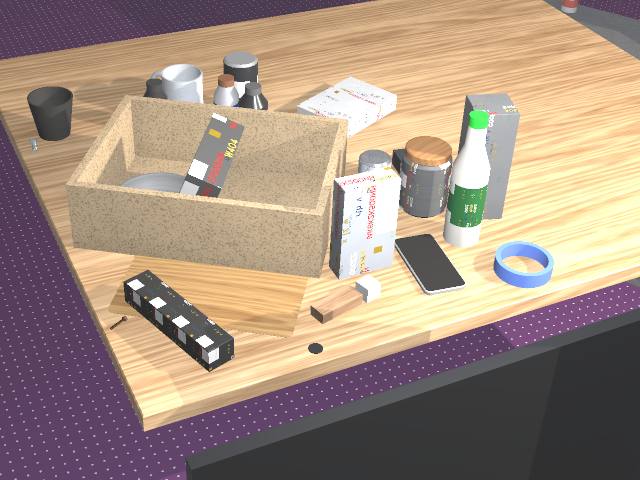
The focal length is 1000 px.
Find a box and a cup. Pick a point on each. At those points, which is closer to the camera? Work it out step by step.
Box: pixel (179, 320), depth ≈ 141.1 cm
Cup: pixel (51, 112), depth ≈ 182.1 cm
Depths: 141.1 < 182.1
Closer to the camera: box
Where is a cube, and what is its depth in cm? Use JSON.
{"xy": [368, 288], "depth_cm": 150.6}
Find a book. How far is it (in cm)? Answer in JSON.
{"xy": [351, 104], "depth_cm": 196.3}
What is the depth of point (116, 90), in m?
2.039
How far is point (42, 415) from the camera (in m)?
2.375
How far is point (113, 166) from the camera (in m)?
1.713
